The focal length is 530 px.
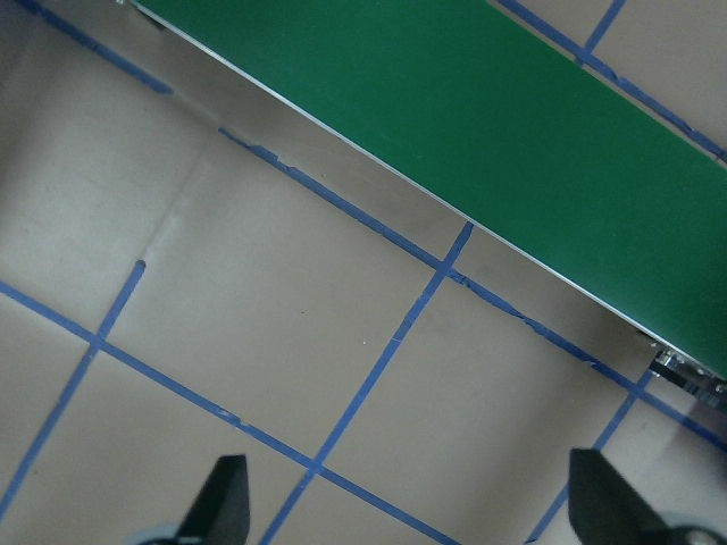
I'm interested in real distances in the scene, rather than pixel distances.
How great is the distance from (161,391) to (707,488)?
1.885 ft

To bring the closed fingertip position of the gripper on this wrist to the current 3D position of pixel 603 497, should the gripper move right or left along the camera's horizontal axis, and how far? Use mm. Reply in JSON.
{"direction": "right", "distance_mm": 44}

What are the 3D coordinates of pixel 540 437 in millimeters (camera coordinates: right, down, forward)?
(179, 169, 541)

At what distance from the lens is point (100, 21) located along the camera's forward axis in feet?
1.555

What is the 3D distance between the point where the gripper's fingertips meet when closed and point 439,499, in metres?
0.429

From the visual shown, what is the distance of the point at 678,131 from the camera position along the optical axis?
0.506 m

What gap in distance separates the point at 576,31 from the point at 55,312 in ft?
1.840

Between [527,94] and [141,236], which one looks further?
[141,236]

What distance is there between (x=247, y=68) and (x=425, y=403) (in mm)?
350

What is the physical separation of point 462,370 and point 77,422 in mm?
386

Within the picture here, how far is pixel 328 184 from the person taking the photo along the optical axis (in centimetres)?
50.0

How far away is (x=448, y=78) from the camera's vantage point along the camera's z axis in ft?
1.380

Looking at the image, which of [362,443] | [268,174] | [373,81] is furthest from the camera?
[362,443]

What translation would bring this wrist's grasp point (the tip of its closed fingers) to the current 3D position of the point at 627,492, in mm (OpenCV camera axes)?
(47, -8, -42)

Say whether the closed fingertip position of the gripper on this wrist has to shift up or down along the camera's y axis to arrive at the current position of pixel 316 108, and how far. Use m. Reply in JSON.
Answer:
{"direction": "up", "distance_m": 0.188}

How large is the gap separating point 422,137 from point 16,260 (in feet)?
1.297

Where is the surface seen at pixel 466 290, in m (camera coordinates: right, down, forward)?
(0.098, 0.017, 0.518)

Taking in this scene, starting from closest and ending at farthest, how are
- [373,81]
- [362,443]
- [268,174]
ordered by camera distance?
1. [373,81]
2. [268,174]
3. [362,443]

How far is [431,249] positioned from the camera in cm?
51.2

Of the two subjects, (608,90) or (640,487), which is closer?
(608,90)

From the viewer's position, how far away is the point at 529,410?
1.762 feet

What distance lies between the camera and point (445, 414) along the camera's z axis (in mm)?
535

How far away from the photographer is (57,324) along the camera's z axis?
508 mm

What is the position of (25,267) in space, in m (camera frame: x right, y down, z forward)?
(-0.323, -0.005, 0.500)

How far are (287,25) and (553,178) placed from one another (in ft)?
0.803

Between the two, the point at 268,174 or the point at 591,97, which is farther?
the point at 268,174

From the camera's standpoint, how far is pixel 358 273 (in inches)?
20.18
